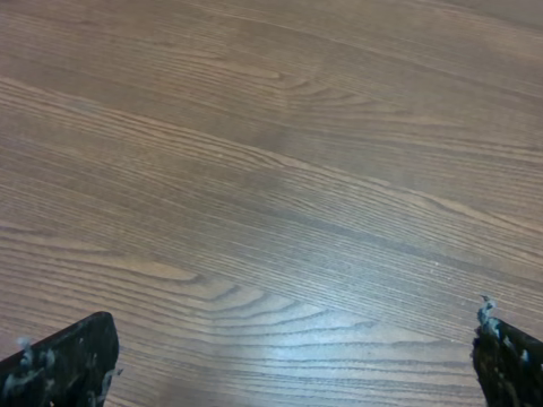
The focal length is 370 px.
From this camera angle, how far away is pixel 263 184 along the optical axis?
0.42 meters

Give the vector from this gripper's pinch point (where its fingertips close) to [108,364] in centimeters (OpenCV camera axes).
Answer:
(-4.8, 0.7, 0.1)

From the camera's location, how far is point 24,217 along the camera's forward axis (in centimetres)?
38.9

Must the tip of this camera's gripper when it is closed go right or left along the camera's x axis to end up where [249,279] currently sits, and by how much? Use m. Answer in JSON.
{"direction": "left", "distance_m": 0.028}

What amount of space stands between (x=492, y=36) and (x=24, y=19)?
679 mm

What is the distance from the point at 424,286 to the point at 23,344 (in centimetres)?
38.8

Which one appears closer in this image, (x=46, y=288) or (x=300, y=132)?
(x=46, y=288)

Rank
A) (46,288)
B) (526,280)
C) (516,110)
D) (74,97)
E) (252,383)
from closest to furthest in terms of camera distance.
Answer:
1. (252,383)
2. (46,288)
3. (526,280)
4. (74,97)
5. (516,110)

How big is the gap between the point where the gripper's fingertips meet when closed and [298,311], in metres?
0.28

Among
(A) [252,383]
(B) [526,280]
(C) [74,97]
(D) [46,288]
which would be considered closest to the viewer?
(A) [252,383]

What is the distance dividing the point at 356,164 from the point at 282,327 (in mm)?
210

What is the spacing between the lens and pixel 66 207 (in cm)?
39.6

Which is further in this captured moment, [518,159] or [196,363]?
[518,159]

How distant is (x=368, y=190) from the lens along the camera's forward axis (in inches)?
16.83

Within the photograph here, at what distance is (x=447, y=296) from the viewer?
1.246 feet

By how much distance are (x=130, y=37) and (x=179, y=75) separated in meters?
0.09

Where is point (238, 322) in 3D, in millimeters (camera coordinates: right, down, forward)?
(-32, 115, 358)

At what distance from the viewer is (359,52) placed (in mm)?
521

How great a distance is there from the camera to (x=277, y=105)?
47.0 cm

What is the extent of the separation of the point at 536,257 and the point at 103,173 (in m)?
0.50

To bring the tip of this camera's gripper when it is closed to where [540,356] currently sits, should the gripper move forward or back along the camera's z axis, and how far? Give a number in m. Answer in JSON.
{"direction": "back", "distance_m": 0.028}

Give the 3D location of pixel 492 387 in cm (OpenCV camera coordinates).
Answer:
(5.3, 4.4, 8.3)

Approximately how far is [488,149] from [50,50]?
579mm

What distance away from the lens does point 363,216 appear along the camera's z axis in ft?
1.35

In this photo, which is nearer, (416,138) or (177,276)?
(177,276)

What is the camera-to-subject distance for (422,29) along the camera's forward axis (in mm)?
553

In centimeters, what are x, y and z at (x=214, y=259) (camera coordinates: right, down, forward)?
(-5.8, 5.7, 38.2)
